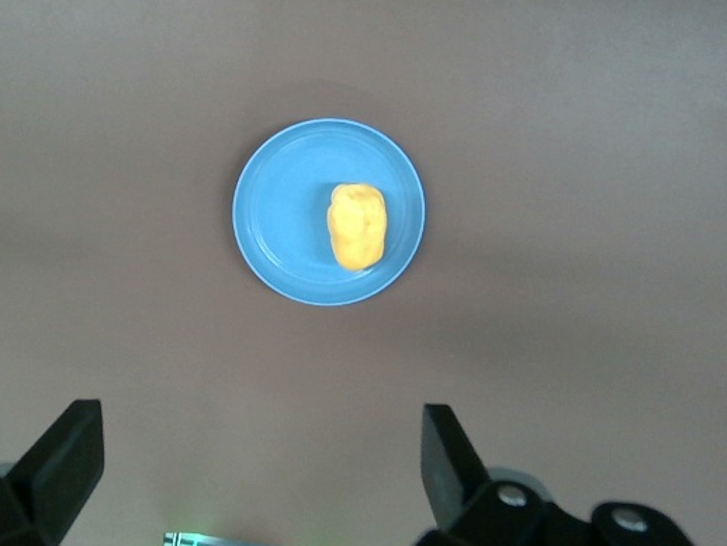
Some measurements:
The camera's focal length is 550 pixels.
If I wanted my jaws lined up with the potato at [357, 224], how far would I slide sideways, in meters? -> 0.067 m to the right
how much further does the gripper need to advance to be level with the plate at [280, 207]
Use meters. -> around 0.417 m
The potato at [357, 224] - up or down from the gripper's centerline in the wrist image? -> up
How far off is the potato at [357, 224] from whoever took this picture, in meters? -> around 0.529 m
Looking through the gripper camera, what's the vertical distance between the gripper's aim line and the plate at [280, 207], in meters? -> 0.022 m up
